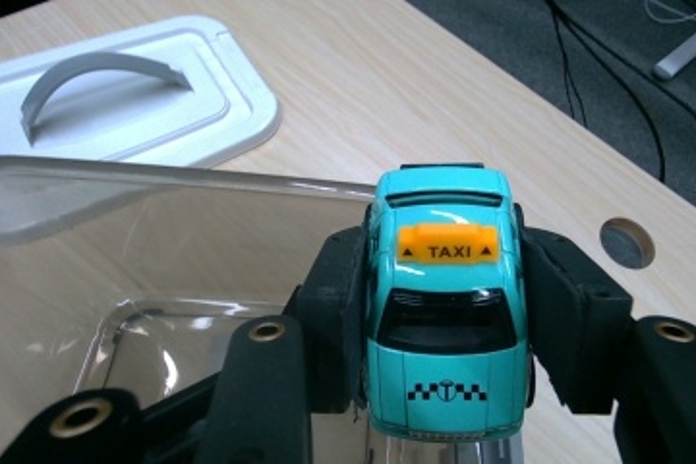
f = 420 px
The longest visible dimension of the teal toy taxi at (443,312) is 60mm.
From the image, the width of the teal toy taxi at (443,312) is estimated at 31mm.
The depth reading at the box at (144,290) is 288mm.
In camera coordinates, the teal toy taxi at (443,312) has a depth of 84mm.
